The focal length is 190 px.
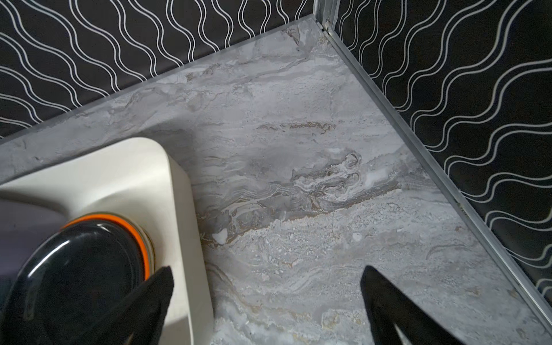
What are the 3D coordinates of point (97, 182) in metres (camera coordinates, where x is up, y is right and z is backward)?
(-0.020, -0.247, -0.283)

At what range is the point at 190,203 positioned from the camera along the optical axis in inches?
10.02

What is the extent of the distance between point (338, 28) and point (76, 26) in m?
0.485

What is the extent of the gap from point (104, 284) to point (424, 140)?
494mm

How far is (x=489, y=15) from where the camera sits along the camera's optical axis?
7.72 inches

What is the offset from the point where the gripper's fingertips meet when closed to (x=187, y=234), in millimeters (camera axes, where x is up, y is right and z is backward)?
(-20, -87, -121)

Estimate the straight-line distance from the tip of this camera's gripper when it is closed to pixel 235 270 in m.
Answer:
0.173

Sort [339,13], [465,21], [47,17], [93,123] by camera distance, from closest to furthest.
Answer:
1. [465,21]
2. [47,17]
3. [93,123]
4. [339,13]

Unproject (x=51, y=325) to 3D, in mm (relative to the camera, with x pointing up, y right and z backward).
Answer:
(-167, -241, -216)

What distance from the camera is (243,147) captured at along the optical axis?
30.6 centimetres

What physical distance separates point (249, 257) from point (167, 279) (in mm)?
175

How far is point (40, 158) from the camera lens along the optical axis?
33.9 cm

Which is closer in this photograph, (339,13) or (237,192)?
(237,192)

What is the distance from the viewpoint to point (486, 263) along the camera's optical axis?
22.2 cm

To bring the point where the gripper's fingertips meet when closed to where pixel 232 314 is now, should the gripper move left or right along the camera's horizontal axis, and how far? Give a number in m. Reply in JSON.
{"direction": "left", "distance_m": 0.039}

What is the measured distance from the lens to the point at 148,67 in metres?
0.391

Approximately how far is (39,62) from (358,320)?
1.936 feet

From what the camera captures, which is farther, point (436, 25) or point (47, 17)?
point (47, 17)

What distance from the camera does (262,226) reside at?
26.2 cm

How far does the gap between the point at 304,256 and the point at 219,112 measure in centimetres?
25.0

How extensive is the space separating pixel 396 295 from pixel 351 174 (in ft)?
0.704

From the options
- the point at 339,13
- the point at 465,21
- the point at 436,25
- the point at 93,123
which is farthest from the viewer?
the point at 339,13

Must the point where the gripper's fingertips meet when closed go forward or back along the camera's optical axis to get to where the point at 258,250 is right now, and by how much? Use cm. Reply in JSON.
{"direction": "forward", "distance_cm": 15.7}

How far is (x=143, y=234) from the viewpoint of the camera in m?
0.243

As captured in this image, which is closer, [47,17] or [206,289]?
[206,289]

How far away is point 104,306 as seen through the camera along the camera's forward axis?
0.710ft

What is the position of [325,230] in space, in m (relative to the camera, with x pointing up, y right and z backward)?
(-0.077, 0.078, -0.252)
